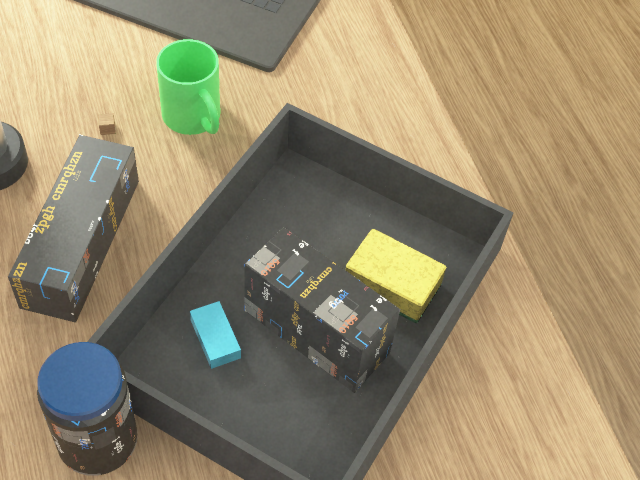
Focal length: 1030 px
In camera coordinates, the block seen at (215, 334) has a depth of forty-four inches.
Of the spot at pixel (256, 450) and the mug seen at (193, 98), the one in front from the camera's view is the spot at pixel (256, 450).
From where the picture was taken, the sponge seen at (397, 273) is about forty-five inches away.
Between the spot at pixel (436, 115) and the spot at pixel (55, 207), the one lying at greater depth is the spot at pixel (436, 115).
